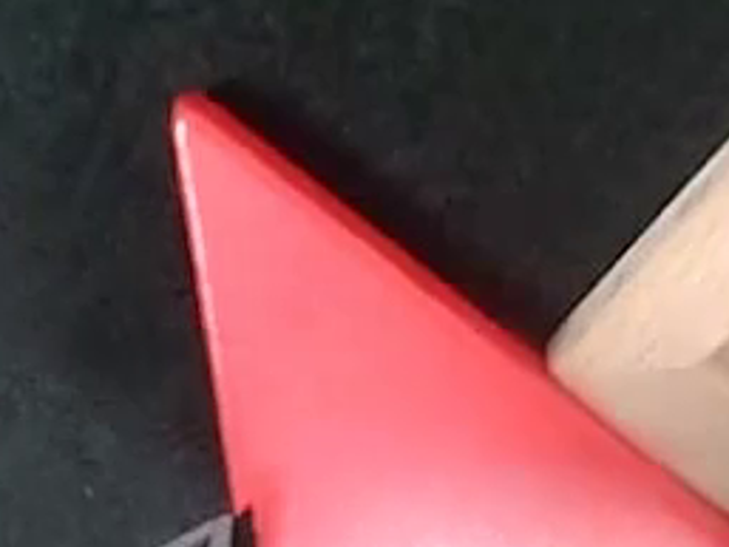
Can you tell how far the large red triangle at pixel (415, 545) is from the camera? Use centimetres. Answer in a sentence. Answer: The large red triangle at pixel (415, 545) is at a depth of 12.0 cm.
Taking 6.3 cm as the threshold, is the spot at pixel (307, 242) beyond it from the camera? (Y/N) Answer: Y
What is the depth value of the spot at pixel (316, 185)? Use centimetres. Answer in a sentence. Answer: The picture puts the spot at pixel (316, 185) at a depth of 11.6 cm.
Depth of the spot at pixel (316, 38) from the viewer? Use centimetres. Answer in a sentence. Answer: In camera coordinates, the spot at pixel (316, 38) has a depth of 11.3 cm.
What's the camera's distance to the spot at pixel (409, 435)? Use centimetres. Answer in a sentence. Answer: Relative to the camera, the spot at pixel (409, 435) sits at a depth of 11.7 cm.
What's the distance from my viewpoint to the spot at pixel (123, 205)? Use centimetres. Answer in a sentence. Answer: The estimated depth of the spot at pixel (123, 205) from the camera is 11.9 cm.
